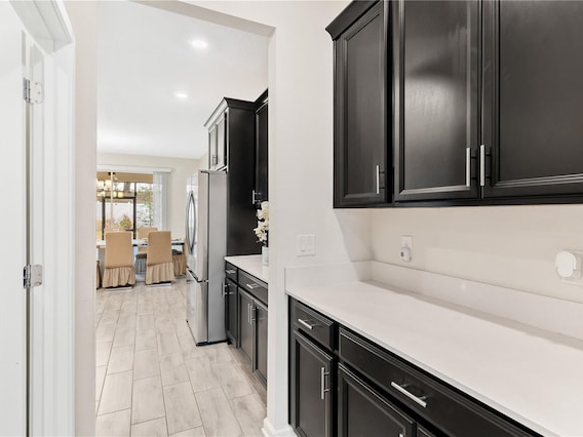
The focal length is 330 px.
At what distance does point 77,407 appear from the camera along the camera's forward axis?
4.79ft

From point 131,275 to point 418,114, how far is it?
18.7 feet

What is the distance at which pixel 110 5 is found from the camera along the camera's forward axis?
7.01ft

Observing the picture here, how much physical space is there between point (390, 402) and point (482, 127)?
97 cm

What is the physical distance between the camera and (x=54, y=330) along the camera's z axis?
4.46 ft

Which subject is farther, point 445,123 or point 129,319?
point 129,319

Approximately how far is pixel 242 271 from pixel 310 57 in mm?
1757

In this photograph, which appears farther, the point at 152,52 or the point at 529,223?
the point at 152,52

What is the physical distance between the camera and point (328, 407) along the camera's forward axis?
1.43m

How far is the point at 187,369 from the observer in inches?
110

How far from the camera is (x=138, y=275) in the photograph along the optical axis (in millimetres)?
6699

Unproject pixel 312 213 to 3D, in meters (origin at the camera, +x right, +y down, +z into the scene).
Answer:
(0.12, -0.03, 1.89)

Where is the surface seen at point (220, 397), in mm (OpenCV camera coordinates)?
(-515, 1297, 2374)

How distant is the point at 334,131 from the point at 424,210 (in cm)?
69

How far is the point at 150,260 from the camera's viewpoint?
231 inches

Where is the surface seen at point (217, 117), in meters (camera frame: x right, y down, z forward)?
(-0.88, -1.20, 3.87)

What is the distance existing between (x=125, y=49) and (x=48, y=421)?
2665mm

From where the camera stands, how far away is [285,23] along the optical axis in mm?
1817

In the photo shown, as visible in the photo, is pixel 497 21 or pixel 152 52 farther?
pixel 152 52

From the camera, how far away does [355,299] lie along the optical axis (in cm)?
160

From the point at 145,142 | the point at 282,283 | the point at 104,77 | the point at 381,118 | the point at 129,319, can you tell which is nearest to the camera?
the point at 381,118

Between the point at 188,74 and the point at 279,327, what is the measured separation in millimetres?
2666

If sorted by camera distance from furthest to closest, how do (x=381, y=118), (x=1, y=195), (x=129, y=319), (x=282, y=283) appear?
1. (x=129, y=319)
2. (x=282, y=283)
3. (x=381, y=118)
4. (x=1, y=195)
